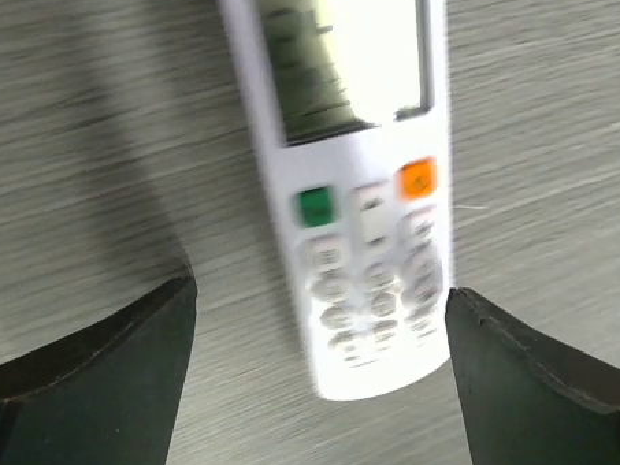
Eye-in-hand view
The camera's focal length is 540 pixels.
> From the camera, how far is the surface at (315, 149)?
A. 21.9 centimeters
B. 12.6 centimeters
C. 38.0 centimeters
B
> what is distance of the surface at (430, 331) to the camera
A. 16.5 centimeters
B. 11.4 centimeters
A
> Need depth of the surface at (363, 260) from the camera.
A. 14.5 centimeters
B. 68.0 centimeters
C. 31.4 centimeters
A
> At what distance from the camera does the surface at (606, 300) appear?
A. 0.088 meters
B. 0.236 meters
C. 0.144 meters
B
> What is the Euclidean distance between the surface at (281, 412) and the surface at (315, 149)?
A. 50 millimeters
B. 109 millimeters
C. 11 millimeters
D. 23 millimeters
B
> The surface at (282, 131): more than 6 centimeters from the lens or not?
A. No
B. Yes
B
